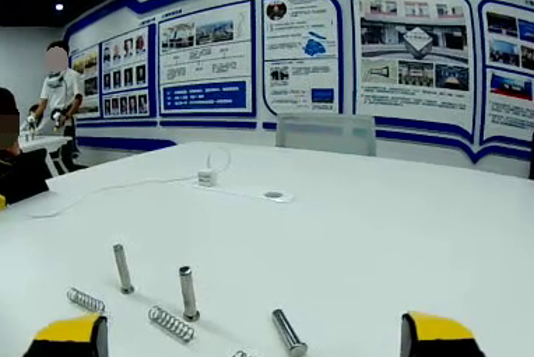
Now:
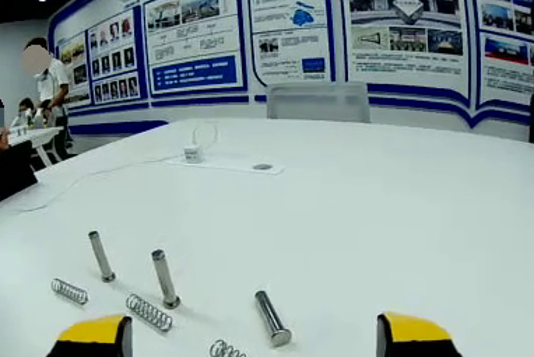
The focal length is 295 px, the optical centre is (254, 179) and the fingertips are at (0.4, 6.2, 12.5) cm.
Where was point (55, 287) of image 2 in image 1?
[71, 296]
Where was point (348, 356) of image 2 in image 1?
out of view
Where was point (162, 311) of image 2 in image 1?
[184, 323]
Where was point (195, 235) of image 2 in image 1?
[211, 254]
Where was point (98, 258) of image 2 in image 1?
[120, 270]
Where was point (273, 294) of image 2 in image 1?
[289, 311]
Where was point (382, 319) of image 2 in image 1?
[407, 319]
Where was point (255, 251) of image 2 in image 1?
[270, 272]
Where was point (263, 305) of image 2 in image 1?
[280, 322]
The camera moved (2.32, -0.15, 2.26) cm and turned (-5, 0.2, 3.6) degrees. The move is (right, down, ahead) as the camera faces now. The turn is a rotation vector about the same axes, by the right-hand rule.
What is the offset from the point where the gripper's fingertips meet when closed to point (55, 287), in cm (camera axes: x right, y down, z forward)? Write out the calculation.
Same point in image 1: (71, 296)
Lens distortion: too large to triangulate
Depth ≈ 25.3 cm
Right of the camera ≈ -21.8 cm
Down from the camera ≈ 11.8 cm
Offset = (right, down, depth) - fingertips = (-21.8, 11.8, 25.3) - (0.4, 6.2, 12.5) = (-22.2, 5.6, 12.8) cm
Is that point where the fingertips would close? no
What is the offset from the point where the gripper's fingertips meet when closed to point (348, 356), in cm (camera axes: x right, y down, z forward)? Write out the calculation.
Same point in image 1: out of view, so can't triangulate
Depth ≈ 18.5 cm
Right of the camera ≈ 7.1 cm
Down from the camera ≈ 13.3 cm
Offset = (right, down, depth) - fingertips = (7.1, 13.3, 18.5) - (0.4, 6.2, 12.5) = (6.7, 7.1, 6.0) cm
Is that point where the fingertips would close? no
